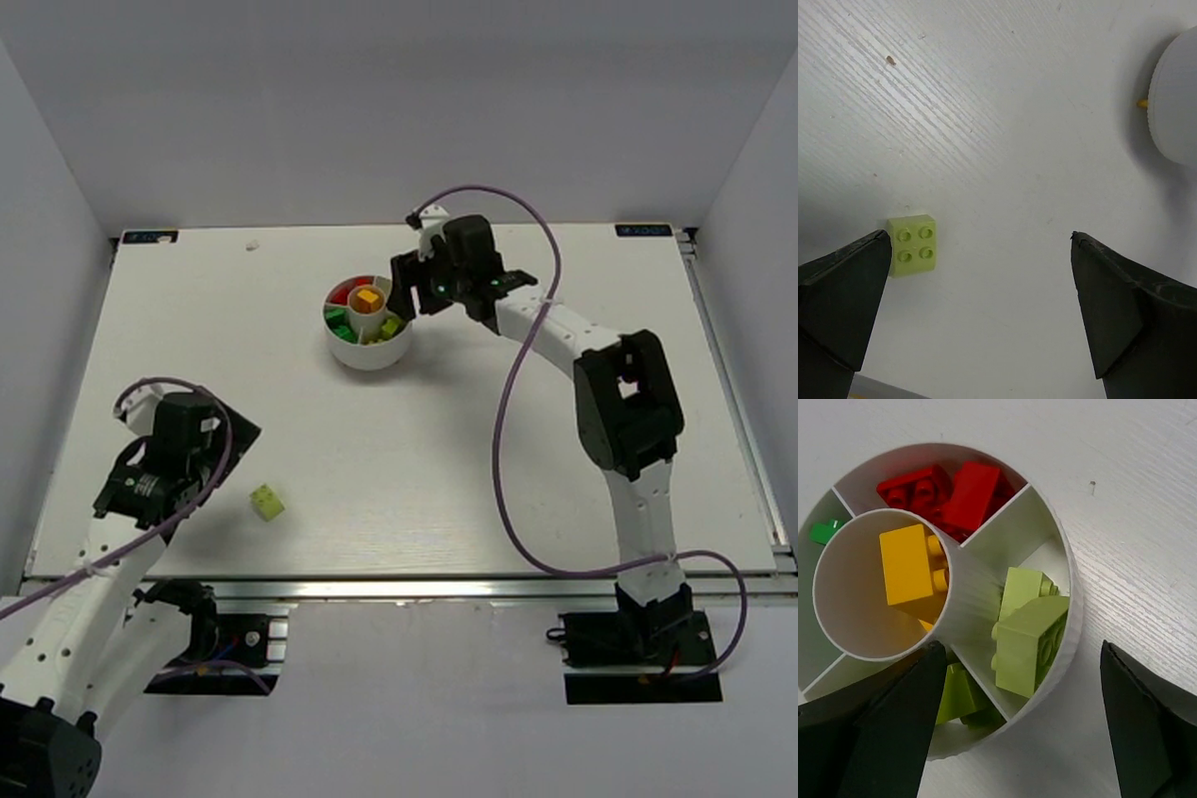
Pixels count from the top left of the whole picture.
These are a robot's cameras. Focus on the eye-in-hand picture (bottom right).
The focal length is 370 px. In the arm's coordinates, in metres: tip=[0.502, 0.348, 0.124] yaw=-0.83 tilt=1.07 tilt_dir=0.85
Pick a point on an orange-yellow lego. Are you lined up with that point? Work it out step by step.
Orange-yellow lego: pixel (913, 563)
Going straight down, the gripper lands at: (1022, 651)
Offset right in the image: about -0.041 m
Offset up in the image: about 0.034 m
Image right, in the arm's axes = (cos(yaw), sin(yaw)) = (cos(-0.83), sin(-0.83)) = (0.675, -0.738)
Image up, in the arm's axes = (-sin(yaw), cos(yaw)) = (0.738, 0.675)
Move = offset right * image right + offset up * image up = -0.041 * (0.675, -0.738) + 0.034 * (0.738, 0.675) = (-0.003, 0.053) m
Target = tip + move = (0.502, 0.348) + (-0.003, 0.053) = (0.499, 0.401) m
Distance to move = sqrt((-0.003)^2 + 0.053^2) = 0.053 m
Lined up (within 0.02 m)? 0.053 >= 0.02, so no
